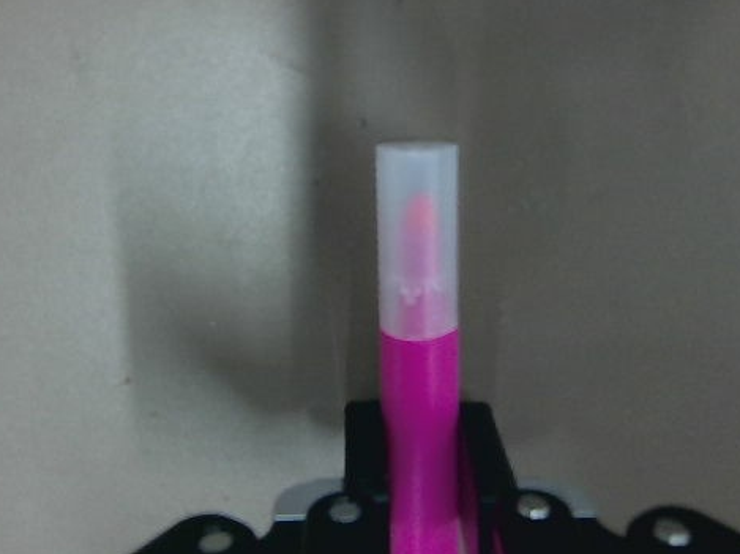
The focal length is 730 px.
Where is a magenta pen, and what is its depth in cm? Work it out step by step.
Location: (417, 174)
Opposite edges: (380, 353), (457, 352)
Apparent size = √((457 - 380)² + (353 - 352)²) = 77 px
True size ≈ 1.5 cm
Distance = focal length × true size / apparent size = 730 × 1.5 / 77 = 14.2 cm
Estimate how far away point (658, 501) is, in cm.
16.1
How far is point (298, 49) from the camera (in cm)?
14.2
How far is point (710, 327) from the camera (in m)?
0.154
